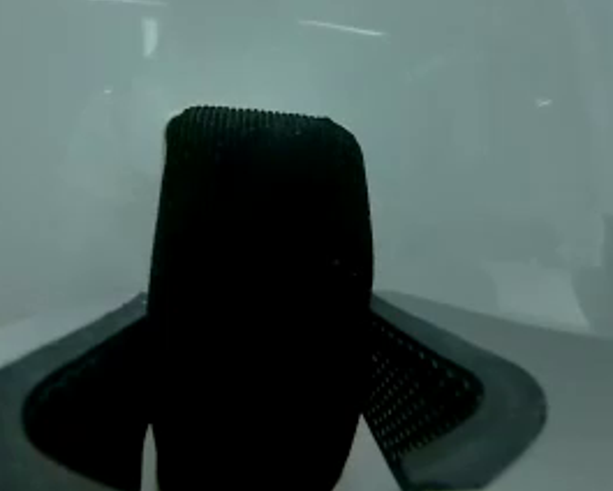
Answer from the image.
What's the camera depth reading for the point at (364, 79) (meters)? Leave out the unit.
0.130
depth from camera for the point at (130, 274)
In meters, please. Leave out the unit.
0.107
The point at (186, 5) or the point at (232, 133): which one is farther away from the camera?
point at (186, 5)
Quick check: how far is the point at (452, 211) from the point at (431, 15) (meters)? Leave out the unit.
0.094
